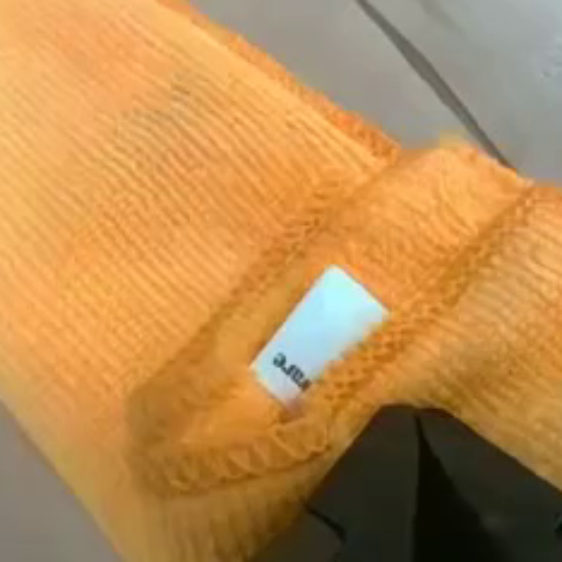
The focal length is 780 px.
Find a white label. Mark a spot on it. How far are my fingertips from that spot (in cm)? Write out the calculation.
Where the fingertips would meet: at (438, 447), depth ≈ 10.9 cm
White label: at (318, 332), depth ≈ 11.9 cm
Forward = object depth − fingertip depth = 11.9 − 10.9 = 1.0 cm
Right of the fingertips ≈ -1.7 cm
Down from the fingertips ≈ -1.6 cm
Straight-line distance = √(forward² + right² + down²) = √(1.0² + (-1.7)² + (-1.6)²) = 2.5 cm
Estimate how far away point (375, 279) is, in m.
0.123
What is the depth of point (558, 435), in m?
0.102
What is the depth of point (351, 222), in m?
0.129
